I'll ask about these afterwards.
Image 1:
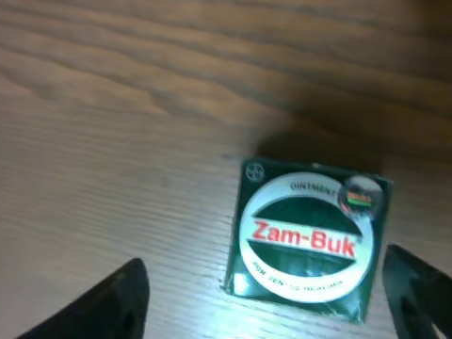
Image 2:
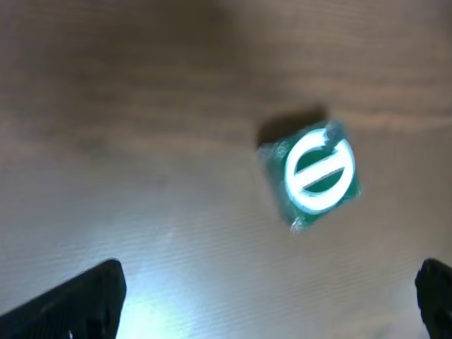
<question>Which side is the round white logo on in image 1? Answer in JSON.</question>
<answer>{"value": "right"}</answer>
